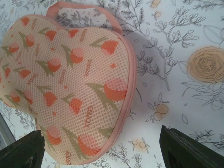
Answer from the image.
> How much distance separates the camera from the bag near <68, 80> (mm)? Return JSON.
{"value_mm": 188}
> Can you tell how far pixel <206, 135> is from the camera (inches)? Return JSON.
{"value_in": 5.8}
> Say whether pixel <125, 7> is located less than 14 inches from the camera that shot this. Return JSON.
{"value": true}
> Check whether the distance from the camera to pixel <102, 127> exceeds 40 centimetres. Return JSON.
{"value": false}
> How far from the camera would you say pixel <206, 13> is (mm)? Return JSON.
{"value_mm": 173}
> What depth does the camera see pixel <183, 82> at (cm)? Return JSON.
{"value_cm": 16.8}
